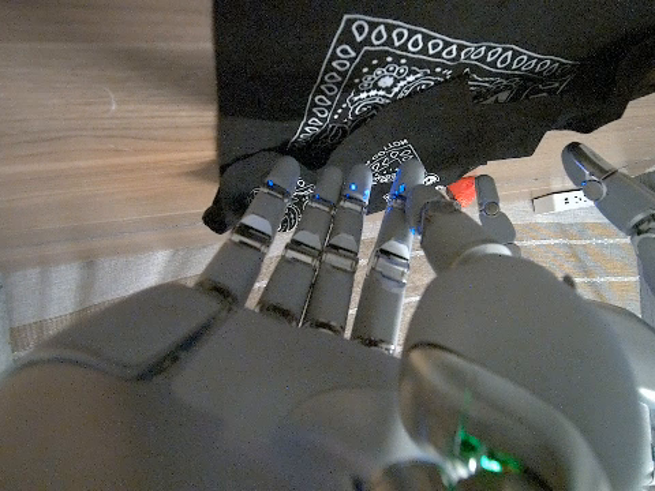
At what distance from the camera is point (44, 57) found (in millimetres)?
132

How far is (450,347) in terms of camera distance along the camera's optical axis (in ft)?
0.162

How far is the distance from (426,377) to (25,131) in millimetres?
231

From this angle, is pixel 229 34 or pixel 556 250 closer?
pixel 229 34

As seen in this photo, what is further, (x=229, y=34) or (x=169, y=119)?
(x=169, y=119)

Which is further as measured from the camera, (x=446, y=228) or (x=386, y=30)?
(x=386, y=30)

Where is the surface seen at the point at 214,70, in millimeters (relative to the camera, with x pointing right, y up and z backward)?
(-50, 73, -147)

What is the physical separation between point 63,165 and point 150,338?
0.750ft

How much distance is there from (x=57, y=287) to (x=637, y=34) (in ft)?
3.137

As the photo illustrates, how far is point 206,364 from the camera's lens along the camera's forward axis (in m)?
0.062

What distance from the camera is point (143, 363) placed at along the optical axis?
59mm

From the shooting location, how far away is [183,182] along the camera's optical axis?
0.291 metres

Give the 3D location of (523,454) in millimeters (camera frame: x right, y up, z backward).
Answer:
(30, -29, -42)

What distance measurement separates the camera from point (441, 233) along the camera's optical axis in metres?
0.092

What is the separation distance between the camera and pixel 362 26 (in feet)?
0.406

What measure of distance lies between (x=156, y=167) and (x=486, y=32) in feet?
0.774

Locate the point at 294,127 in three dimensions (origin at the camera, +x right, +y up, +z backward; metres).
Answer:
(-0.020, 0.069, -0.200)

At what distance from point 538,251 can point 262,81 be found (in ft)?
3.129

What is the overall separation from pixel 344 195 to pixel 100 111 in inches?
5.24

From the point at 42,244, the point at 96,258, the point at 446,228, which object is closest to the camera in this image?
the point at 446,228

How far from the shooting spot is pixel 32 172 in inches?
9.21

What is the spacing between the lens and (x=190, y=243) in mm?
678

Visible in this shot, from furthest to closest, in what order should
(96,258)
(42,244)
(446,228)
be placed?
(96,258) > (42,244) > (446,228)
